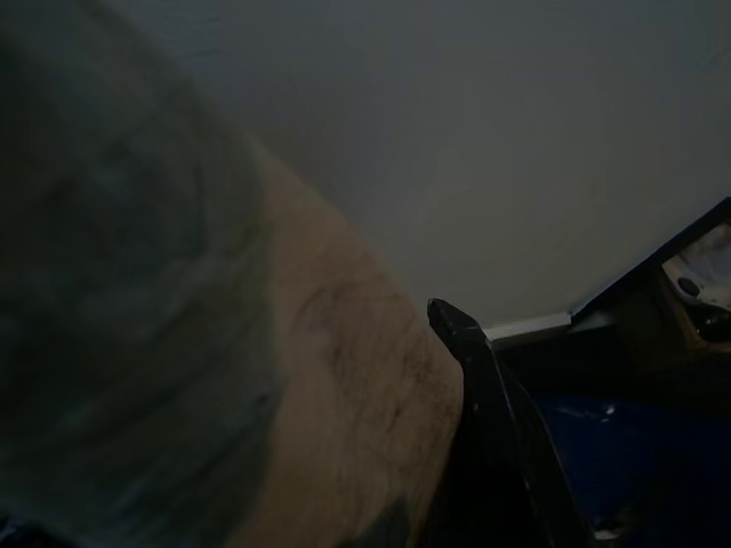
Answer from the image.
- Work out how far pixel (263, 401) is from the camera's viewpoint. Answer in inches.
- 2.6 inches
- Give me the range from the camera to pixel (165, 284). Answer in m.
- 0.075 metres
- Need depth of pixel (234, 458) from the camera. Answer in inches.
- 2.5 inches
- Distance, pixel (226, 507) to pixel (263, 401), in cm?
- 1.4 centimetres
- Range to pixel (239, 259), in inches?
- 3.0 inches
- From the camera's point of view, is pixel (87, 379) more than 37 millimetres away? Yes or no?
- yes
